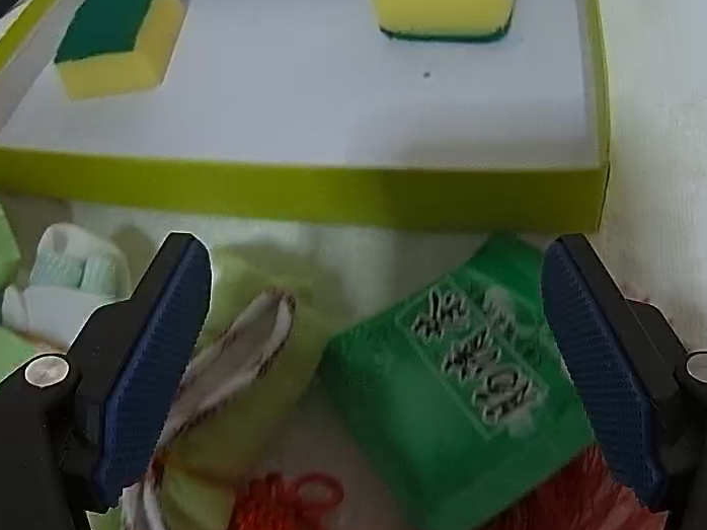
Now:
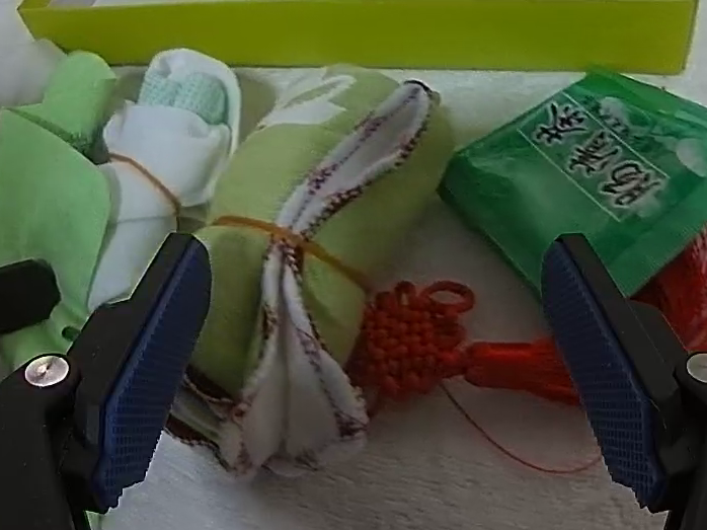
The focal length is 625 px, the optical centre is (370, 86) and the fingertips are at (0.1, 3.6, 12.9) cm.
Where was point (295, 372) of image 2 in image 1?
out of view
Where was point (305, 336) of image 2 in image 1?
out of view
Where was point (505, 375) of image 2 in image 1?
out of view
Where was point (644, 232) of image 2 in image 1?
[512, 453]
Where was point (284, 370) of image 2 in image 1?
out of view
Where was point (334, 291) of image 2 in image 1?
[197, 497]
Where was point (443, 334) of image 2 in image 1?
out of view
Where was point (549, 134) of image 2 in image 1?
[428, 327]
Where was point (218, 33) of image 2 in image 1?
[110, 183]
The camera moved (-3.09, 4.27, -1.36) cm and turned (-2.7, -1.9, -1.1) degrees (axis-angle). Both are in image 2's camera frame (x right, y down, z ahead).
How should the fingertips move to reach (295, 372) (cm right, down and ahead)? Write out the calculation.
Match in image 1: out of view, so can't triangulate
Estimated depth ≈ 12.0 cm
Right of the camera ≈ -1.6 cm
Down from the camera ≈ 6.0 cm
From the fingertips = (right, down, depth) - fingertips = (-1.6, 6.0, 12.0) - (0.1, 3.6, 12.9) = (-1.7, 2.4, -0.9) cm
Would closing now pinch that exact spot? no
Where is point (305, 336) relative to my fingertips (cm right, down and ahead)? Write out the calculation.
Match in image 1: out of view, so can't triangulate
Estimated depth ≈ 12.4 cm
Right of the camera ≈ -1.4 cm
Down from the camera ≈ 5.3 cm
From the fingertips = (right, down, depth) - fingertips = (-1.4, 5.3, 12.4) - (0.1, 3.6, 12.9) = (-1.5, 1.7, -0.5) cm
Would closing now pinch that exact spot? maybe
